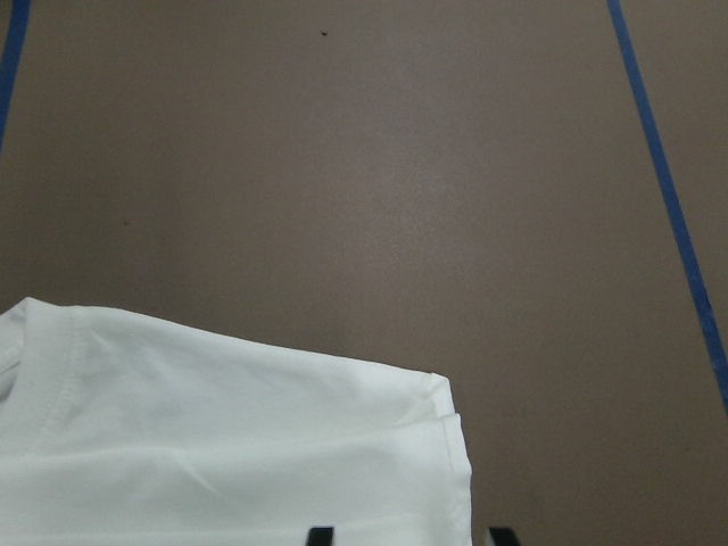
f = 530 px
does the spot at pixel (352,333) exceed 40 cm in distance from the camera
Nope
Determine whether the spot at pixel (607,424) is positioned farther from the camera than the spot at pixel (64,21).
Nope
Compute the depth of the spot at pixel (421,83) in camera coordinates. [cm]
Roughly 34.0 cm
What depth does the camera see the spot at pixel (41,429) at, in cm?
Roughly 23.8 cm
